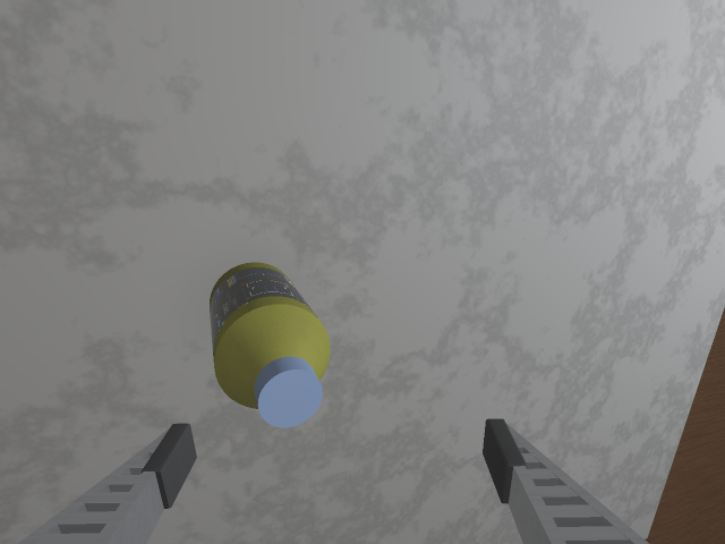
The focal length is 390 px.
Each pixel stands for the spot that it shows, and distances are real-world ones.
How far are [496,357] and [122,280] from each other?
0.350 meters

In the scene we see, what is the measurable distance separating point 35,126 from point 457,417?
420mm

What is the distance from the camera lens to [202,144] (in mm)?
258

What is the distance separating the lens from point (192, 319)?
28.5 cm

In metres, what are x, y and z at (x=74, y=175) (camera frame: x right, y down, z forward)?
(-0.175, -0.059, 0.237)

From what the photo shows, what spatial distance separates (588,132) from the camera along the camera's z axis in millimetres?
381

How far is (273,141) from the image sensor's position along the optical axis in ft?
0.900

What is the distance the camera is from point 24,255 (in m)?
0.238

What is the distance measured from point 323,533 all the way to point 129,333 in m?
0.274

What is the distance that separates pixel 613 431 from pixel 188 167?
61.1 cm

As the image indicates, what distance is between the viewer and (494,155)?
347mm

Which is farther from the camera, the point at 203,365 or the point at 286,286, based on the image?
the point at 203,365

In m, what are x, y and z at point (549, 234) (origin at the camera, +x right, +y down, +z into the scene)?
(0.190, -0.039, 0.397)

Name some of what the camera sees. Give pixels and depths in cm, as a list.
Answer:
- bottle (267, 343): 19.3 cm

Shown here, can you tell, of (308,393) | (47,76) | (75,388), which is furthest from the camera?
(75,388)

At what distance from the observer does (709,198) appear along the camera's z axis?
18.98 inches

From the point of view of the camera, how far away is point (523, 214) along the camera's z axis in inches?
14.85

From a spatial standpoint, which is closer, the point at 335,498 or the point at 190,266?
the point at 190,266
